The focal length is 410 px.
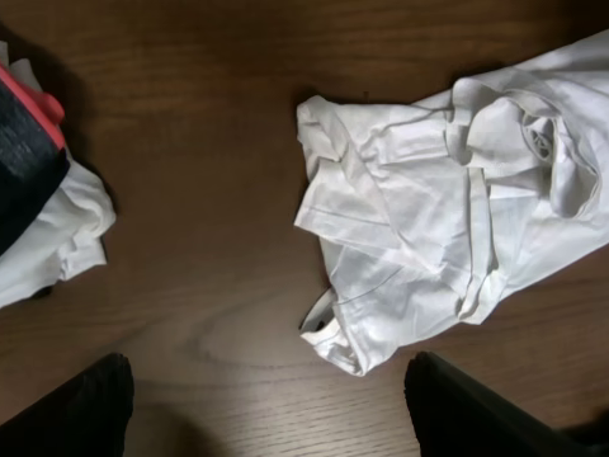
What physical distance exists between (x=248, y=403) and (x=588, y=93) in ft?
1.443

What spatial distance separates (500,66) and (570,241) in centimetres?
18.5

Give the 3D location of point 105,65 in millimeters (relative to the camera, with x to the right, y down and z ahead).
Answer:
(-183, -151, 365)

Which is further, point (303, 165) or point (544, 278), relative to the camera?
point (544, 278)

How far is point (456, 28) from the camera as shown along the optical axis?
411mm

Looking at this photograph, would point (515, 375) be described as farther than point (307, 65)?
Yes

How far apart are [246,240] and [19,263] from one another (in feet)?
0.613

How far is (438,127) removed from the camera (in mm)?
407

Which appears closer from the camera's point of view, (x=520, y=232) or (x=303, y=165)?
(x=303, y=165)

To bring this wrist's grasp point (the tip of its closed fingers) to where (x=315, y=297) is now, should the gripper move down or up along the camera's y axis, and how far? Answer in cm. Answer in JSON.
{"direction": "down", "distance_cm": 3.2}

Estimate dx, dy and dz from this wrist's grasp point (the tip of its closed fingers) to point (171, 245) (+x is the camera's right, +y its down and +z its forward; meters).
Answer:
(-0.114, -0.018, 0.279)

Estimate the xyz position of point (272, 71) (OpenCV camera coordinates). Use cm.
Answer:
(-3.1, -14.8, 38.7)

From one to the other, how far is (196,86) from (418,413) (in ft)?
1.168

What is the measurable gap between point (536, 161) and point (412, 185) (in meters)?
0.127

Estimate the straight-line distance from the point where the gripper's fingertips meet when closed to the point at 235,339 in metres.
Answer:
0.301

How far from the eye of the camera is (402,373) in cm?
40.5

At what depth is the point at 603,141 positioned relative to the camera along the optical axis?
416mm

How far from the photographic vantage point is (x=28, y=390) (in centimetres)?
35.6

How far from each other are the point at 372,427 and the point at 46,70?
45.3 cm

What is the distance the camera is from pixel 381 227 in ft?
1.312

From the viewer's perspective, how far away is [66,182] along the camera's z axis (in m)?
0.333

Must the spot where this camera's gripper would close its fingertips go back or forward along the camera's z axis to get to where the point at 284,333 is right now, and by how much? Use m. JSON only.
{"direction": "forward", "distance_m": 0.294}

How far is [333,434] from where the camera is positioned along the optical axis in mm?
395

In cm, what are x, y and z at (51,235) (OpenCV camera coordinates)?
(-20.3, 0.6, 31.3)

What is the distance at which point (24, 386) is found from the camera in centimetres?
35.6
